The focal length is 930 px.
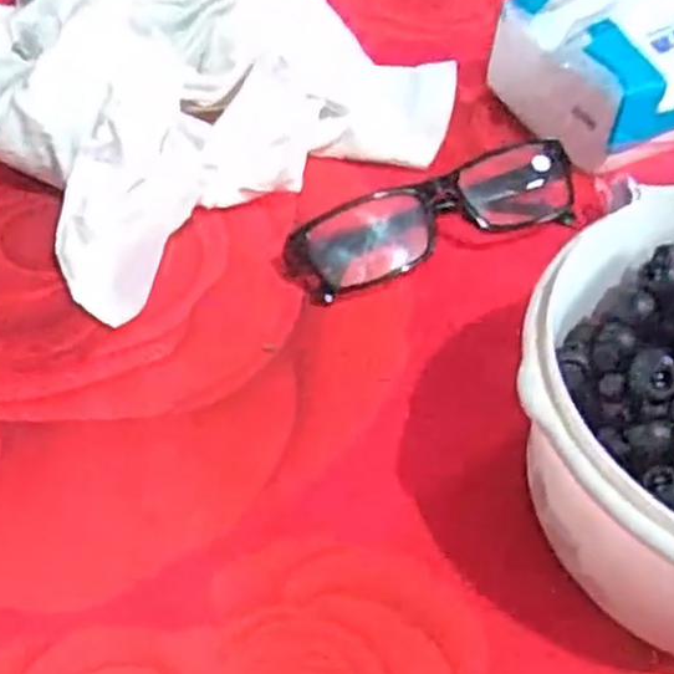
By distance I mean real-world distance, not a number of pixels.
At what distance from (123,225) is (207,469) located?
0.126 metres

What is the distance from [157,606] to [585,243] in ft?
0.611

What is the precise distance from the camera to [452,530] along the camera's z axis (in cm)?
32.3

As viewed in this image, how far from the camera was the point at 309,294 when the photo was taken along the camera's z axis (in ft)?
1.302

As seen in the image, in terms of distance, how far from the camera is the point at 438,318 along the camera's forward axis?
39.2 cm

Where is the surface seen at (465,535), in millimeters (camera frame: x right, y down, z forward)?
(45, 69, 321)

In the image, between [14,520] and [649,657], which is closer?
[649,657]

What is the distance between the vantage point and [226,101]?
1.413 ft

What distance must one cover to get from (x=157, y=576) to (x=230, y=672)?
0.133 feet

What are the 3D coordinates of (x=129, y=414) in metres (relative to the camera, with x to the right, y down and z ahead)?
(-0.078, 0.029, 0.351)

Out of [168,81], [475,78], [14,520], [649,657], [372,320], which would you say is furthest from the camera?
[475,78]

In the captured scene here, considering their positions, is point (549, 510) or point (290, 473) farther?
point (290, 473)

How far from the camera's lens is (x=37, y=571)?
11.93 inches

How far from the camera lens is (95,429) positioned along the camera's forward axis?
0.343 metres

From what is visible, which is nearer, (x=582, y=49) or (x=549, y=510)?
(x=549, y=510)

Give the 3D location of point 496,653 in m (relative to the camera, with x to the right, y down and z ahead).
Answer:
(0.051, 0.100, 0.289)

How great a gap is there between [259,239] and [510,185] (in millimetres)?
122

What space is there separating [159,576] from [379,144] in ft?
0.807

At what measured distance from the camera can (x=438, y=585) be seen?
1.005ft

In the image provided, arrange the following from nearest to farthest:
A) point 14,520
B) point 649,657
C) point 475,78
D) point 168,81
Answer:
point 649,657 < point 14,520 < point 168,81 < point 475,78

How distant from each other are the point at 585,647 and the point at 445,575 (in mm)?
50

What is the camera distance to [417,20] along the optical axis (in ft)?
1.769

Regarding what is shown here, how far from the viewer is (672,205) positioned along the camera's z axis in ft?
1.104
